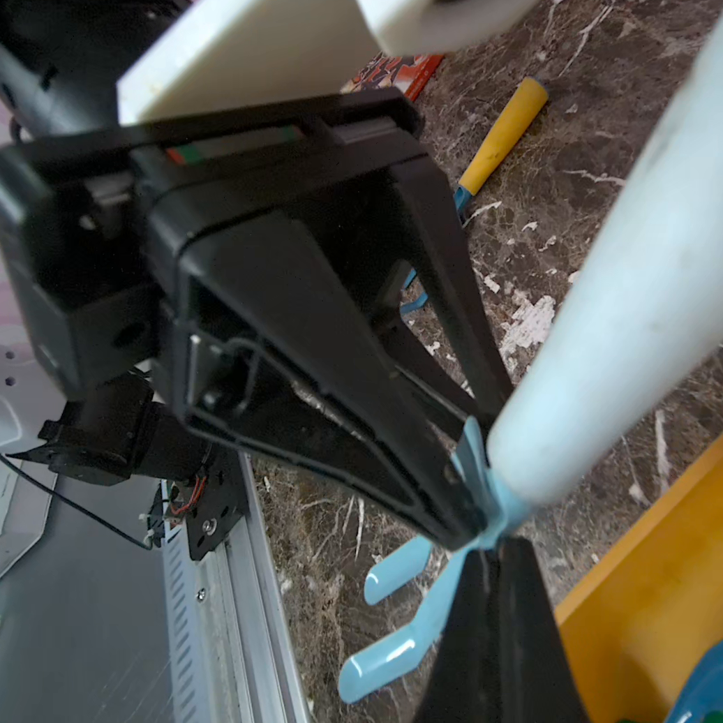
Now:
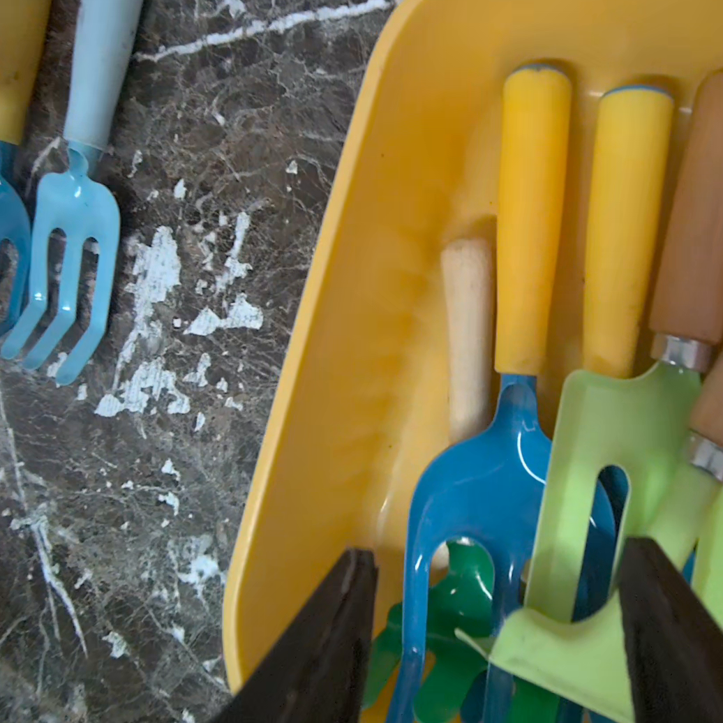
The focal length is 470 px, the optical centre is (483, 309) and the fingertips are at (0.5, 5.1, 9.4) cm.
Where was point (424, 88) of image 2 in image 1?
out of view
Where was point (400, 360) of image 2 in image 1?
out of view
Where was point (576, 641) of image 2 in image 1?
out of view
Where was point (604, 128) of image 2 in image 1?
out of view
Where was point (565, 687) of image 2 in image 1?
out of view
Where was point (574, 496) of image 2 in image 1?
out of view
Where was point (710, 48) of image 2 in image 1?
out of view
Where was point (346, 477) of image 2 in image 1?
[639, 584]
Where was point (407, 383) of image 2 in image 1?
[719, 537]
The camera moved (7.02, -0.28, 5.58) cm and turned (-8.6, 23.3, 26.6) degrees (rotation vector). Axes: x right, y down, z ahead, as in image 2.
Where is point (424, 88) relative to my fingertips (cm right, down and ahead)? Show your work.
Same point in image 1: out of view, so can't triangulate
Estimated depth ≈ 15.4 cm
Right of the camera ≈ -1.9 cm
Down from the camera ≈ -6.7 cm
From the fingertips = (right, down, depth) - fingertips = (-1.9, -6.7, 15.4) - (0.5, 5.1, 9.4) = (-2.4, -11.8, 6.0) cm
Between the fingers? no
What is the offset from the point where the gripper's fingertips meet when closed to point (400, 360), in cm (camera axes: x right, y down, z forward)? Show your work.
Same point in image 1: out of view, so can't triangulate
Estimated depth ≈ 18.7 cm
Right of the camera = (x - centre x) × depth / focal length = (400 - 483) × 18.7 / 470 = -3.3 cm
Down from the camera = (y - centre y) × depth / focal length = (360 - 309) × 18.7 / 470 = 2.0 cm
From the fingertips = (right, down, depth) - fingertips = (-3.3, 2.0, 18.7) - (0.5, 5.1, 9.4) = (-3.8, -3.1, 9.3) cm
Between the fingers? no
